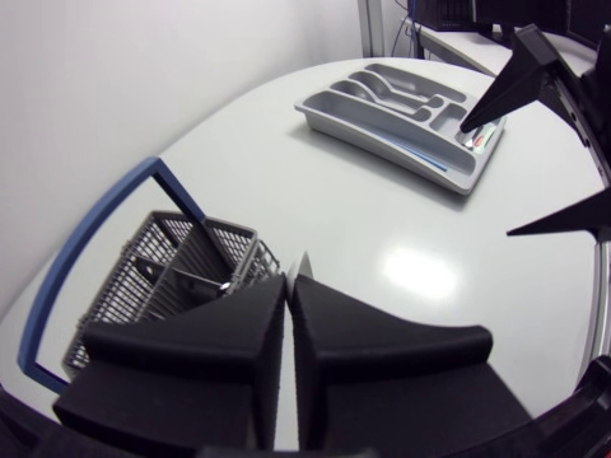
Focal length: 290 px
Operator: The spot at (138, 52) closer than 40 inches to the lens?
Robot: Yes
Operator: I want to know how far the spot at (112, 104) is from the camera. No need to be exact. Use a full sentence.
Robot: In this image, the depth of the spot at (112, 104) is roughly 19 inches.
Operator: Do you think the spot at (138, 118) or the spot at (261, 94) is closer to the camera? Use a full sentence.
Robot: Looking at the spot at (138, 118) and the spot at (261, 94), the camera sits closer to the spot at (138, 118).
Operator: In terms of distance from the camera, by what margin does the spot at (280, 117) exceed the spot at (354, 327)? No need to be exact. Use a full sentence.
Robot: The camera's distance to the spot at (280, 117) is greater than its distance to the spot at (354, 327) by 22 inches.
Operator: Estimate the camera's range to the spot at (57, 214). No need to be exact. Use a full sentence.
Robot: By my estimate, the spot at (57, 214) is 18 inches from the camera.
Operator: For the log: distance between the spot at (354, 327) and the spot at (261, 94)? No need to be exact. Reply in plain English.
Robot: Straight-line distance, the spot at (354, 327) to the spot at (261, 94): 30 inches.
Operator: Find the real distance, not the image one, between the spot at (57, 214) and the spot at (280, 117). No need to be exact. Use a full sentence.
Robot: Going straight from the spot at (57, 214) to the spot at (280, 117) covers 22 inches.
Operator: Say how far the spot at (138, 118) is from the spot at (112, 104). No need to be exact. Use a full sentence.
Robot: Taking depth into account, the spot at (138, 118) and the spot at (112, 104) are 3 inches apart.
